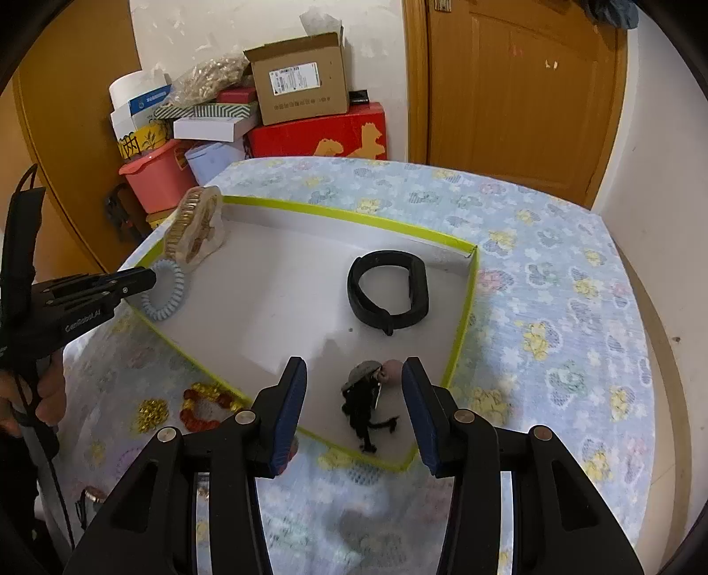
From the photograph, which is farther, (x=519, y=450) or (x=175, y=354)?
(x=175, y=354)

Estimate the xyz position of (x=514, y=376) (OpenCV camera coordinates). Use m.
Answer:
(0.103, 0.051, 0.146)

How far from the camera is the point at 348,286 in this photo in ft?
0.606

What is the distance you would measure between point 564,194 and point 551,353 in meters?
1.156

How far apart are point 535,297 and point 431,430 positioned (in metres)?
0.167

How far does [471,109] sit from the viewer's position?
2.184ft

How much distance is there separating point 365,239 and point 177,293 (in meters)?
0.173

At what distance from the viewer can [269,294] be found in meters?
0.206

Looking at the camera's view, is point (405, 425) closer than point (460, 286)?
Yes

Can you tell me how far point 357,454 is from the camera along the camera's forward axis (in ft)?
0.406

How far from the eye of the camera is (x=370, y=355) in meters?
0.166

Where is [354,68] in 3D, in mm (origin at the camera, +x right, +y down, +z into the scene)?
(8, -715, 628)

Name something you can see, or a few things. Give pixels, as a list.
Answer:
- wooden door (522, 89)
- light blue spiral hair tie (165, 294)
- black band (389, 292)

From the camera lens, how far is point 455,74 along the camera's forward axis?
0.581 metres

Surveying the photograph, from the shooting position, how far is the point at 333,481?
12.1cm

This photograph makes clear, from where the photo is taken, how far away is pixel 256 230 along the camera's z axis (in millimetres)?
261

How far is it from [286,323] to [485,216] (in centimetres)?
21.8
